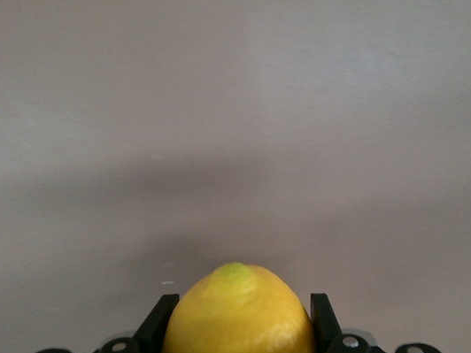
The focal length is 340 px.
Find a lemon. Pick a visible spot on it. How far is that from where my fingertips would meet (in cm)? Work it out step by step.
Where the fingertips would meet: pixel (244, 308), depth ~ 16.4 cm
Lemon: pixel (240, 337), depth ~ 11.8 cm
Ahead = object depth - fingertip depth = 11.8 - 16.4 = -4.6 cm
Right of the fingertips ~ 0.2 cm
Down from the fingertips ~ -0.7 cm
Total distance = sqrt(ahead**2 + right**2 + down**2) = sqrt((-4.6)**2 + 0.2**2 + (-0.7)**2) = 4.7 cm
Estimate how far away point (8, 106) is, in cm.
24.3
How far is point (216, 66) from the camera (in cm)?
24.1
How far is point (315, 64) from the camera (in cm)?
24.2
